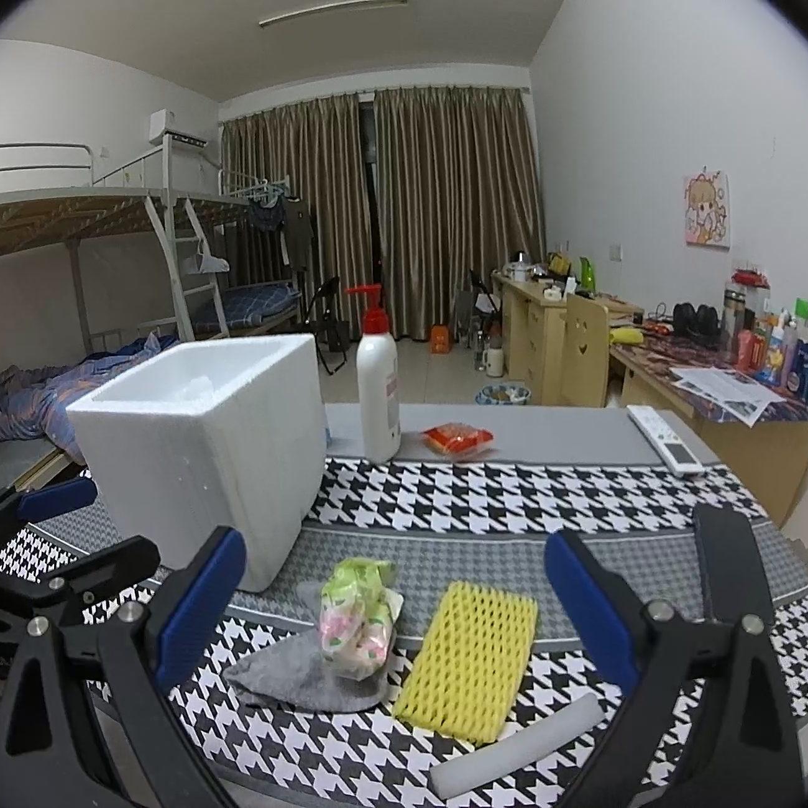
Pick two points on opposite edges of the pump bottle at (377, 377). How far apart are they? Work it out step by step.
Actual size ~ 20.1 cm
Edge pixels: (368, 285), (386, 461)
Size in pixels = sqrt((386 - 368)**2 + (461 - 285)**2) = 177 px
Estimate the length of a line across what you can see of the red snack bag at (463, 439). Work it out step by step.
Actual size ~ 8.3 cm
Edge pixels: (424, 439), (492, 439)
Size in pixels = 492 - 424 = 68 px
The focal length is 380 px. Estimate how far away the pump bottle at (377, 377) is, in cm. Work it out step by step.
Distance from the camera = focal length * actual size / size in pixels = 380 * 20.1 / 177 = 43.2 cm
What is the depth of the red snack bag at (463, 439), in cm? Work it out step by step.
Distance from the camera = focal length * actual size / size in pixels = 380 * 8.3 / 68 = 46.4 cm
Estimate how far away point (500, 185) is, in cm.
312.8
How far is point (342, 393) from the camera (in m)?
2.681
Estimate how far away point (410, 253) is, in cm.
353.3
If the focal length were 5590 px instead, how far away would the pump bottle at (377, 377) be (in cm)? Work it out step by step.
Distance from the camera = focal length * actual size / size in pixels = 5590 * 20.1 / 177 = 634.8 cm
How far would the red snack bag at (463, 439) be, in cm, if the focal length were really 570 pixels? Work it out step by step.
Distance from the camera = focal length * actual size / size in pixels = 570 * 8.3 / 68 = 69.6 cm
